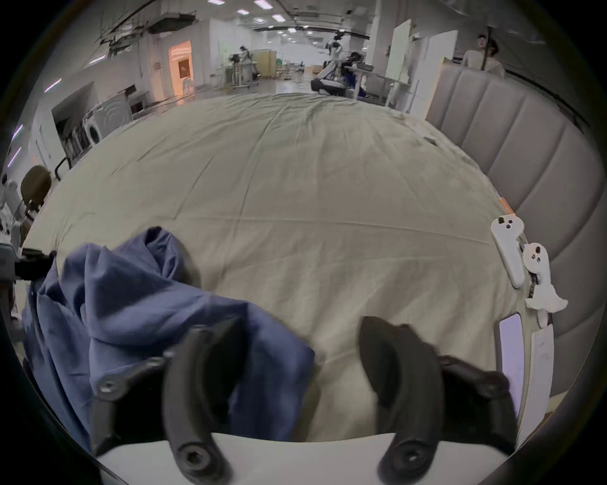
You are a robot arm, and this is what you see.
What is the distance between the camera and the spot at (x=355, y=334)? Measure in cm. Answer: The spot at (x=355, y=334) sits about 10.7 centimetres away.
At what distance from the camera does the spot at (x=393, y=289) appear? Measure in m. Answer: 0.127 metres.
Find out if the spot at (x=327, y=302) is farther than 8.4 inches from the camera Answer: no
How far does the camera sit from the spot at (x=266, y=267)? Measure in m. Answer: Approximately 0.131 metres.
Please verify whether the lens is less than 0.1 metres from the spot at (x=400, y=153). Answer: no
